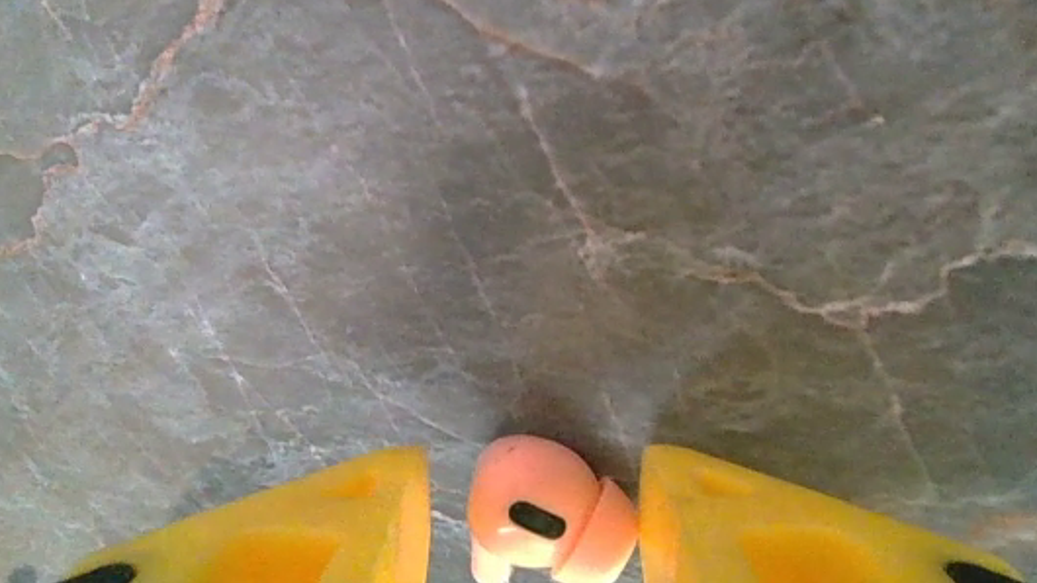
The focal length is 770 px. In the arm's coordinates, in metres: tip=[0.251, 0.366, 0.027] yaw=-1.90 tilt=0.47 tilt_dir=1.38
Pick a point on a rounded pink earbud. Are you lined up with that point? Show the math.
Rounded pink earbud: at (529, 505)
Where the gripper would land: (535, 480)
Offset right in the image ≈ 0.000 m
Offset up in the image ≈ -0.001 m
Image right, in the arm's axes = (cos(yaw), sin(yaw)) = (cos(-1.90), sin(-1.90)) = (-0.323, -0.946)
Image up, in the arm's axes = (-sin(yaw), cos(yaw)) = (0.946, -0.323)
Move = offset right × image right + offset up × image up = 0.000 × (-0.323, -0.946) + (-0.001) × (0.946, -0.323) = (-0.001, 0.000) m
Goal = tip + move = (0.251, 0.366) + (-0.001, 0.000) = (0.250, 0.366) m
Distance to move = √((-0.001)² + 0.000²) = 0.001 m
Lined up (within 0.02 m)? 0.001 < 0.02, so yes
